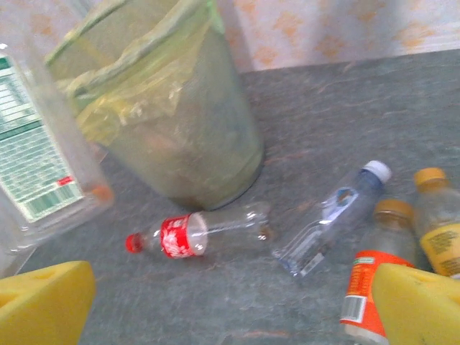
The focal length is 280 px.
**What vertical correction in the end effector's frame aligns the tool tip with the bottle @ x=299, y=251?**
Shift 0.150m down.

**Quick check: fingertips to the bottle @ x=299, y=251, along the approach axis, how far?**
I'd say 0.178m.

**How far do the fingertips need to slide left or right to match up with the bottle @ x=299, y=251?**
Looks like 0.075m right.

